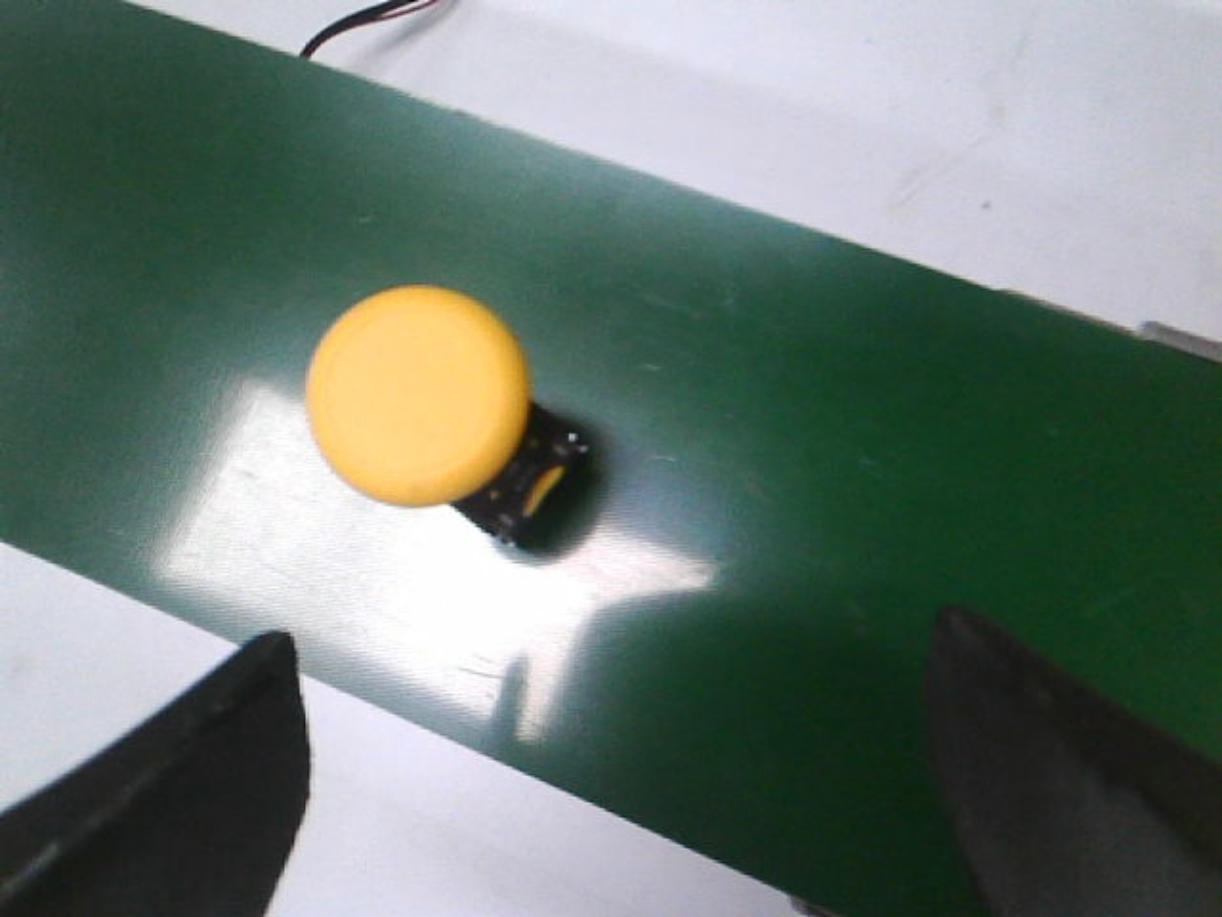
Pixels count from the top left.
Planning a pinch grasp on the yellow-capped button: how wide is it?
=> 3.6 centimeters
